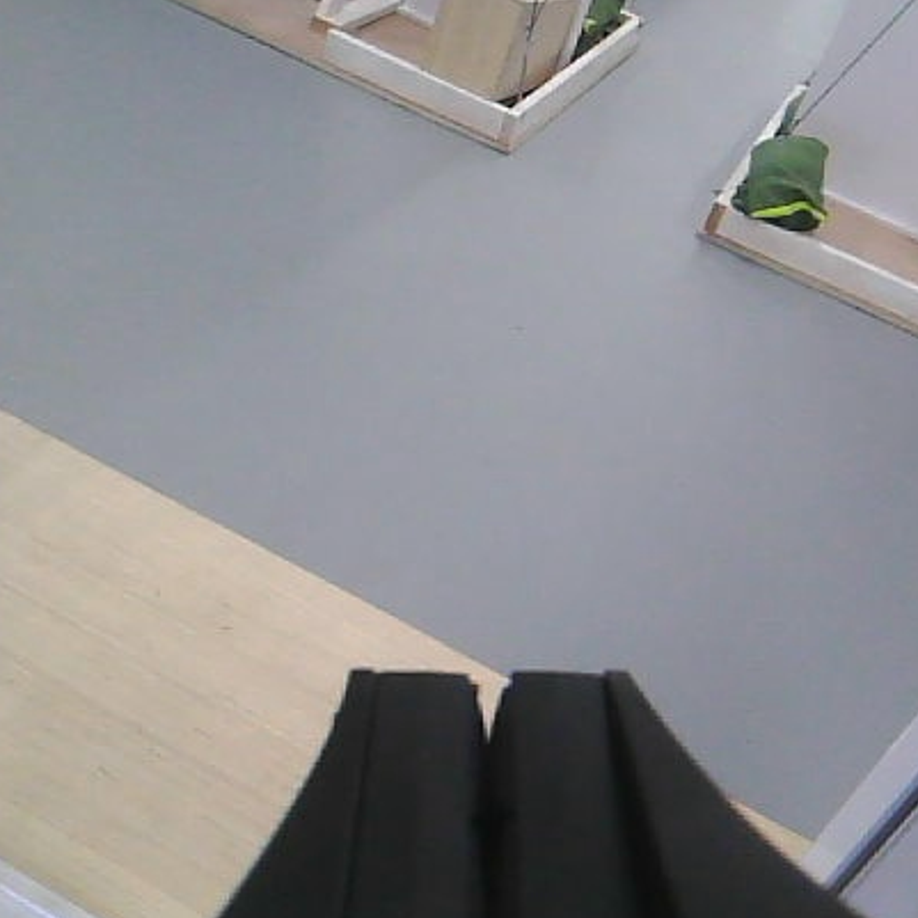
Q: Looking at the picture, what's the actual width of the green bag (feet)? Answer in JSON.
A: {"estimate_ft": 0.6}
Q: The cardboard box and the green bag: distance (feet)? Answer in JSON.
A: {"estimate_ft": 2.6}
